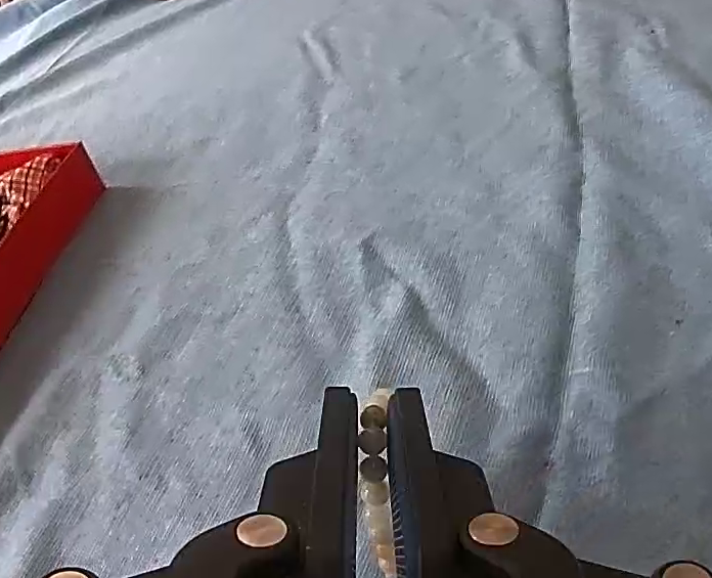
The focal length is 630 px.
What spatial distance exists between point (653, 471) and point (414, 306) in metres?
0.11

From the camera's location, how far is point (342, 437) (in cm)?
10.4

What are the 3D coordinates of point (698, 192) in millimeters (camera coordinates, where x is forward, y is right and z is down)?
(241, 148, -39)

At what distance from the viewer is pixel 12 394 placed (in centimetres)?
26.3

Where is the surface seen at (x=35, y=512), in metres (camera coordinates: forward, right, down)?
(0.214, -0.125, 0.090)

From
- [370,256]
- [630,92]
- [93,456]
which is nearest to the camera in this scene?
[93,456]

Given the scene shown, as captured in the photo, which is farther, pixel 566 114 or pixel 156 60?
pixel 156 60

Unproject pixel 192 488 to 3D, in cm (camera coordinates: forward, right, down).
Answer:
(21.1, -5.8, 7.2)

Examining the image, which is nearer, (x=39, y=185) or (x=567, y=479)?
(x=567, y=479)

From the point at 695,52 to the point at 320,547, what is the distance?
34.5cm

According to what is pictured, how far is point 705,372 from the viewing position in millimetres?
188

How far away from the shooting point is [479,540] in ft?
0.26

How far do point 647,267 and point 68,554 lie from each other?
9.59 inches

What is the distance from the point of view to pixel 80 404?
0.25m

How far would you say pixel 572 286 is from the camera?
0.23 metres

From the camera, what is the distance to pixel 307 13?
45.7 centimetres

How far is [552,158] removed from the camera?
0.28 meters

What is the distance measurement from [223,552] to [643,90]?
30.9 centimetres

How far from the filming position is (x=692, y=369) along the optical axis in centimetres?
19.1

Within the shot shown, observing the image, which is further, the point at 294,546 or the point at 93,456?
the point at 93,456

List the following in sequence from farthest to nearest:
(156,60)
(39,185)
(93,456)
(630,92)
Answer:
1. (156,60)
2. (39,185)
3. (630,92)
4. (93,456)

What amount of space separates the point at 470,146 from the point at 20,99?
1.411 feet

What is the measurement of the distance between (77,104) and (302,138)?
24.0 cm
